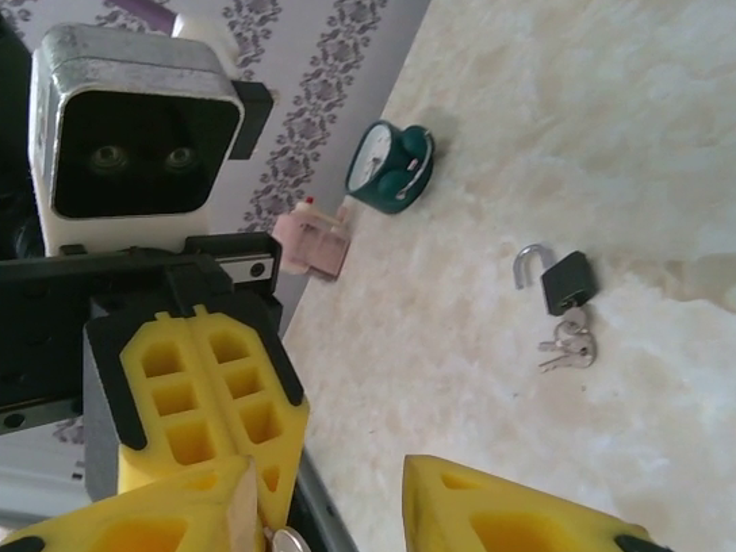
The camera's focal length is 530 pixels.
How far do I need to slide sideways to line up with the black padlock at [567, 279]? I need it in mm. Right 144 millimetres.
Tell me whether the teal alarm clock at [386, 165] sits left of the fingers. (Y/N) N.
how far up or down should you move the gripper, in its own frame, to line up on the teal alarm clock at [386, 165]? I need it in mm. Down 52 millimetres.
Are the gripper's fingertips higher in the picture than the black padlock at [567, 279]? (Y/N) N.
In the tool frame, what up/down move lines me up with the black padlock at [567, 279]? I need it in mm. Down 64 millimetres.
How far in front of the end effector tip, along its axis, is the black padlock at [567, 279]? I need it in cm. Approx. 21.5 centimetres.
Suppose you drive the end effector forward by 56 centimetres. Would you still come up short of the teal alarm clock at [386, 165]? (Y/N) N.
